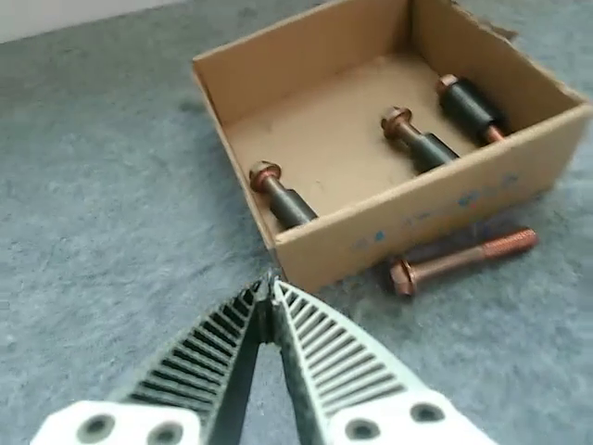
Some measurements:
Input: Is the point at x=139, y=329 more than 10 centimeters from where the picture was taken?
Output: yes
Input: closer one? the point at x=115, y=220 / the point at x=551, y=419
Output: the point at x=551, y=419
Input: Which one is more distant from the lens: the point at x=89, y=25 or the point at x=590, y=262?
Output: the point at x=89, y=25
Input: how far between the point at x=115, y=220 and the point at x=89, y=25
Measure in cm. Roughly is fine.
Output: 27 centimeters
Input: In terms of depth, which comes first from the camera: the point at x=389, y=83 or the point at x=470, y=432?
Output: the point at x=470, y=432
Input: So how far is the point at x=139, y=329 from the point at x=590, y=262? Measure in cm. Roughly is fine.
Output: 22 centimeters
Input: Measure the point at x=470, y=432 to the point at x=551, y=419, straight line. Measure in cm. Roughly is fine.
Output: 12 centimeters
